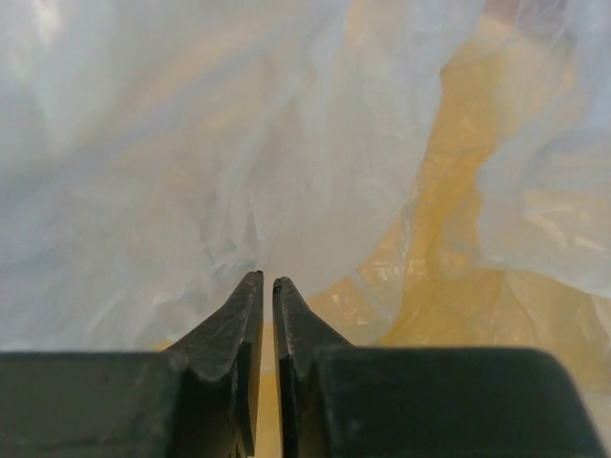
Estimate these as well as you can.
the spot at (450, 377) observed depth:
34 mm.
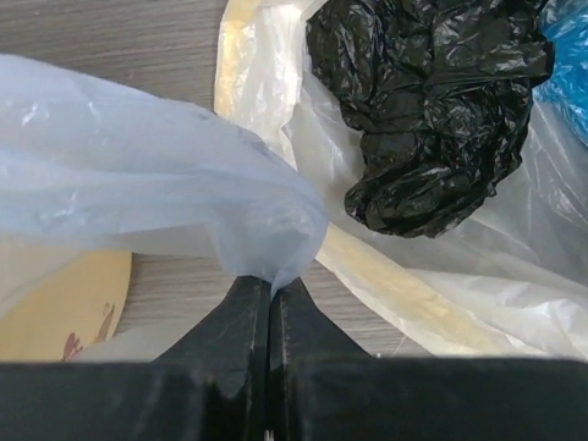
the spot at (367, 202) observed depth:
262 mm.
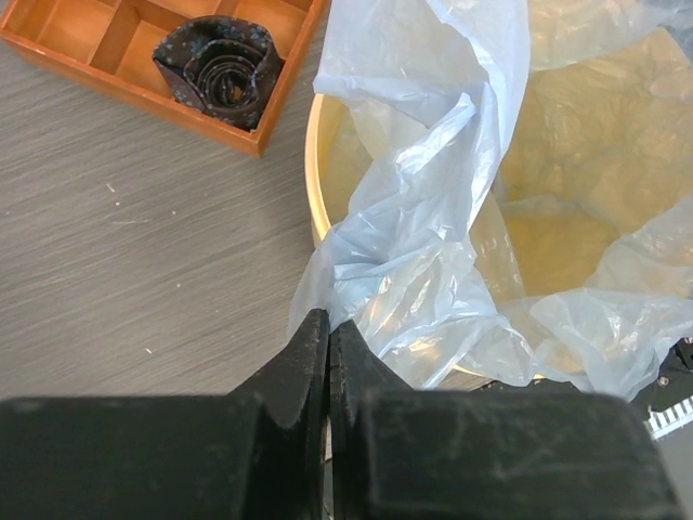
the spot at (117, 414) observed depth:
33 mm.
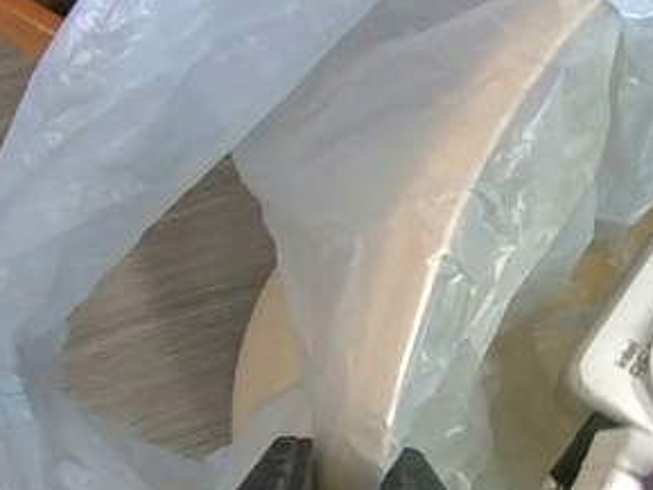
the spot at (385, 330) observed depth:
133 mm.
